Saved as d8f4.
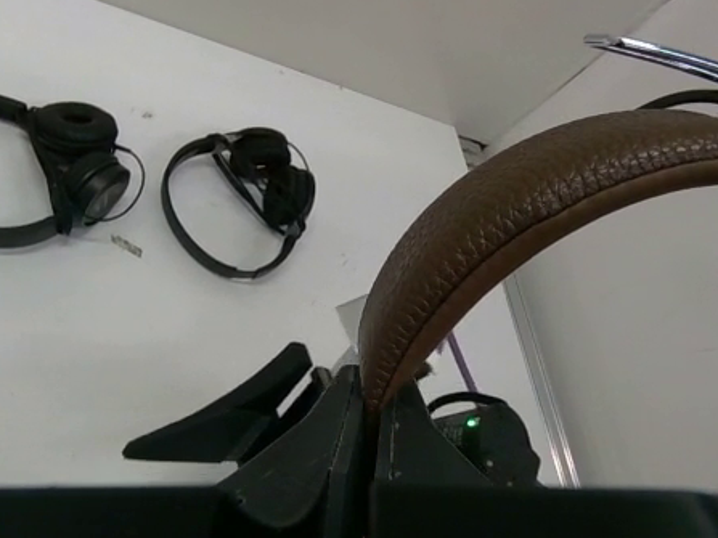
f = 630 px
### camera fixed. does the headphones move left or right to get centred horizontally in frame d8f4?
right

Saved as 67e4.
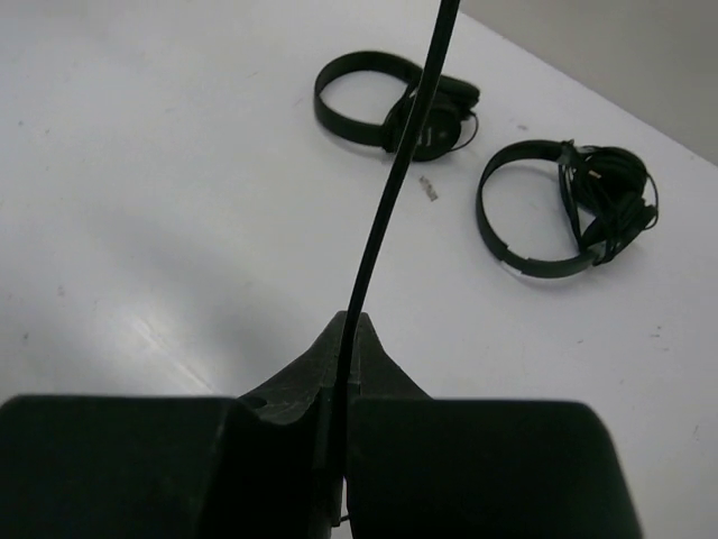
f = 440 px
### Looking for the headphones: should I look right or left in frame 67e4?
right

